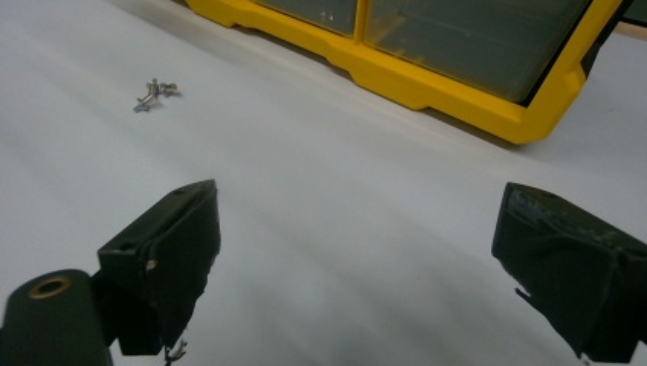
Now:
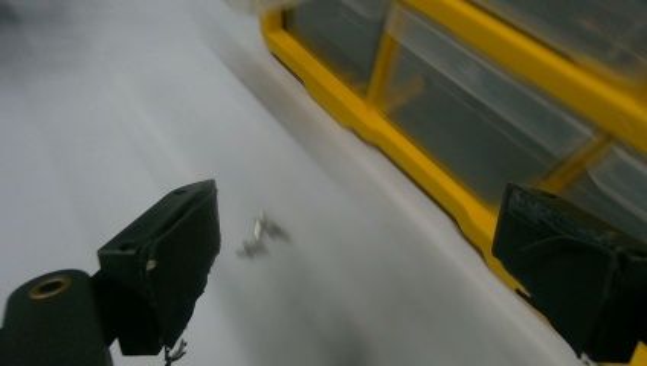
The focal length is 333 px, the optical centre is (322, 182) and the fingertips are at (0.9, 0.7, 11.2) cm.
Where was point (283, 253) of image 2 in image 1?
[177, 103]
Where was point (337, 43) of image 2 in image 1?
out of view
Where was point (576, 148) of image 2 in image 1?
out of view
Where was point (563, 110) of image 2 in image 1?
out of view
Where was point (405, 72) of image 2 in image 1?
out of view
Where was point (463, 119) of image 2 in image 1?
out of view
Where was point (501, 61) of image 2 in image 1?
out of view
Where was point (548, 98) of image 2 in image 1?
out of view
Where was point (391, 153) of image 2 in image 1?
[263, 27]
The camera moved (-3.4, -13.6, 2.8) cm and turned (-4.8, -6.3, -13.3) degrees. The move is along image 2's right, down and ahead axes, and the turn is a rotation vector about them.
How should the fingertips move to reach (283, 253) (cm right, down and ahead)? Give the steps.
In image 1: (177, 103)
Lens distortion: small
Without the rotation = (177, 103) rotated by (4.8, 6.3, 13.3) degrees = (240, 50)
Parallax in y = 50 - 253 = -203 px
Pixels from centre = 50 - 182 = -132 px
Depth = (focal length * move down - pixels from centre * move ahead) / parallax = (333 * (-13.6) - (-132) * 2.8) / (-203) = (-4528.8 - (-369.6)) / (-203) = -4159.2 / (-203) = 20.5 cm
Right of the camera = (x - centre x) * depth / focal length = (283 - 322) * 20.5 / 333 = -2.4 cm
Down from the camera = (y - centre y) * depth / focal length = (253 - 182) * 20.5 / 333 = 4.4 cm
From the fingertips = (right, down, depth) - fingertips = (-2.4, 4.4, 20.5) - (0.9, 0.7, 11.2) = (-3.3, 3.7, 9.3) cm
Between the fingers? no
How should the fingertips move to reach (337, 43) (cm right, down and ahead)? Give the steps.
In image 1: out of view, so can't triangulate
Estimated depth ≈ 24.5 cm
Right of the camera = (x - centre x) * depth / focal length = (337 - 322) * 24.5 / 333 = 1.1 cm
Down from the camera = (y - centre y) * depth / focal length = (43 - 182) * 24.5 / 333 = -10.2 cm
From the fingertips = (right, down, depth) - fingertips = (1.1, -10.2, 24.5) - (0.9, 0.7, 11.2) = (0.2, -10.9, 13.3) cm
Between the fingers? no
